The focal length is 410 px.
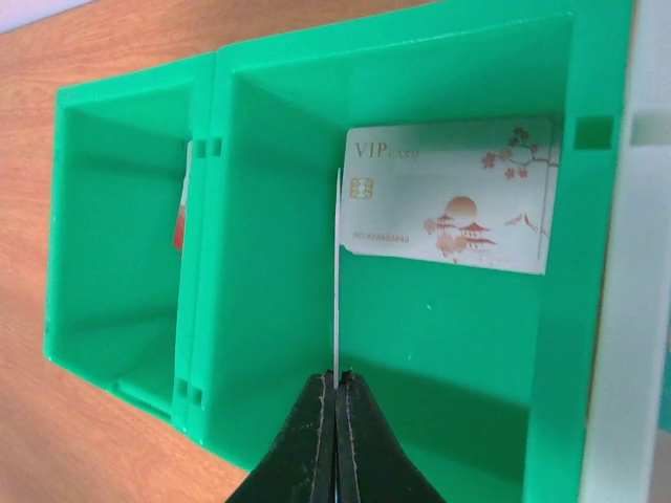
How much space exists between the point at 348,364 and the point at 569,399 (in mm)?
125

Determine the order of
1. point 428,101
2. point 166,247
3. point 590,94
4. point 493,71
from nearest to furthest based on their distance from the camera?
point 590,94, point 493,71, point 428,101, point 166,247

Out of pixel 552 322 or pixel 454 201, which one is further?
pixel 454 201

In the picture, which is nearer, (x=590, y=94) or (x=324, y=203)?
(x=590, y=94)

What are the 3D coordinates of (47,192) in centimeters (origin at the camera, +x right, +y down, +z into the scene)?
(-26.9, -5.3, 38.5)

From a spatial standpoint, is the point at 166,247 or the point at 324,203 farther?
the point at 166,247

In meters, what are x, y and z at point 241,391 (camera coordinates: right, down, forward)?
(-0.035, 0.055, 0.157)

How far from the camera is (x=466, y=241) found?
0.163 m

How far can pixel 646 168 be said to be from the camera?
0.262 feet

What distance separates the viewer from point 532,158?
15.0 centimetres

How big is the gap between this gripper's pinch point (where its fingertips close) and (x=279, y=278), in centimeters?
8.0

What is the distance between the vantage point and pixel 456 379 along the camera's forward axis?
17.4cm

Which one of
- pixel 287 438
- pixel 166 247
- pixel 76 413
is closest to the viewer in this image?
pixel 287 438

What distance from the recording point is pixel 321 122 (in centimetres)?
18.1

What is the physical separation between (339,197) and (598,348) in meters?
0.128

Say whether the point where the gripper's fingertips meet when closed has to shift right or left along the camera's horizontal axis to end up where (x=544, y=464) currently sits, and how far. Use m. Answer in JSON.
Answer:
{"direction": "right", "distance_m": 0.046}

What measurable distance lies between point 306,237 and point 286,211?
0.018 meters

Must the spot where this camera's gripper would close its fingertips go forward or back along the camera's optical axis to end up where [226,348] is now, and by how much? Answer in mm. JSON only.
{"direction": "forward", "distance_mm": 54}

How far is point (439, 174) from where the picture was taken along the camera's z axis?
0.169 meters

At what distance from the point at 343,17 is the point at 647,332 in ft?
0.646

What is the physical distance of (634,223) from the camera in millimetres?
81

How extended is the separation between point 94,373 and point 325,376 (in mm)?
200

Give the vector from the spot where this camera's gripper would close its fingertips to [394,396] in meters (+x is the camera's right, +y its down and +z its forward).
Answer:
(0.028, 0.034, 0.094)

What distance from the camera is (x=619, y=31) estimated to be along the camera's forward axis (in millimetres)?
83

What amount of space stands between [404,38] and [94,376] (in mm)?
235

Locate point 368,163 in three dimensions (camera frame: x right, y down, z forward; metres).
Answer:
(0.016, -0.038, 0.186)

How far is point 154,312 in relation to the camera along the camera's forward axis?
0.258 m
